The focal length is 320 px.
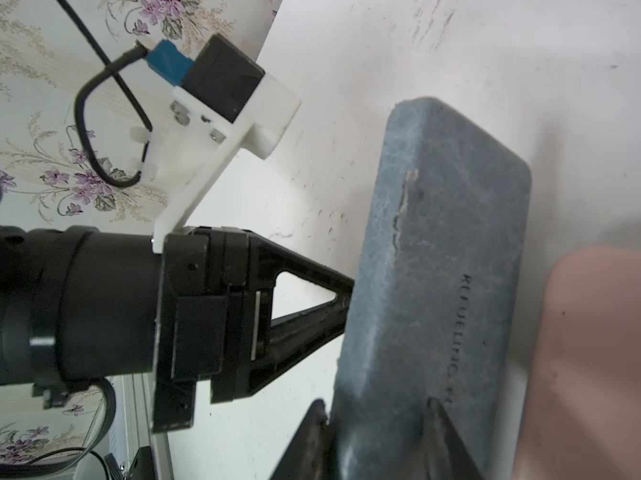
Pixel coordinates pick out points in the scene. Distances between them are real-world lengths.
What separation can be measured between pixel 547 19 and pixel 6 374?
26.8 cm

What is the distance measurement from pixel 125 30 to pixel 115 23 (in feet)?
0.033

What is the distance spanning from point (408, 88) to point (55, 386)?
0.749ft

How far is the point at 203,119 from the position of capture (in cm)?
15.4

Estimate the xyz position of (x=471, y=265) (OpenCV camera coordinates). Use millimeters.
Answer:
(50, 8, 99)

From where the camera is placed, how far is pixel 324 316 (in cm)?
17.1

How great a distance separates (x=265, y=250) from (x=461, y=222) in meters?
0.090

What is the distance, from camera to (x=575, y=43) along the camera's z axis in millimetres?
130

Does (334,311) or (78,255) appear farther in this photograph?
(334,311)

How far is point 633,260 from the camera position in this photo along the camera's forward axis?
8.2cm

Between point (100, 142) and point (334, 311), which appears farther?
point (100, 142)

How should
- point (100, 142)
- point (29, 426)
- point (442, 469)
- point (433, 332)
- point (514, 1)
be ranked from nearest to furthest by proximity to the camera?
point (442, 469), point (433, 332), point (514, 1), point (100, 142), point (29, 426)

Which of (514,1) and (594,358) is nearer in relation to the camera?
(594,358)

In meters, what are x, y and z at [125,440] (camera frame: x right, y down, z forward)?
(-0.245, 0.241, 0.460)

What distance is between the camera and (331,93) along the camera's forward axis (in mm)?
278

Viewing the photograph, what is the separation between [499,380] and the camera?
0.107 m

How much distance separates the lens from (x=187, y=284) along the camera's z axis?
0.128 m

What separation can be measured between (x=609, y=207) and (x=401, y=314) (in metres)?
0.096

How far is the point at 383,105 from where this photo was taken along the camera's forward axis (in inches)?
8.80

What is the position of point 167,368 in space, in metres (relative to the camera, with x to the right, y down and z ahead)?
(-0.053, 0.043, 0.125)

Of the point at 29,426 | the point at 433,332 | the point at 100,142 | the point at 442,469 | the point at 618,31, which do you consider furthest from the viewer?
the point at 29,426

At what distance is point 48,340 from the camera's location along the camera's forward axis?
13.0 cm

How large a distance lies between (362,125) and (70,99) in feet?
1.286
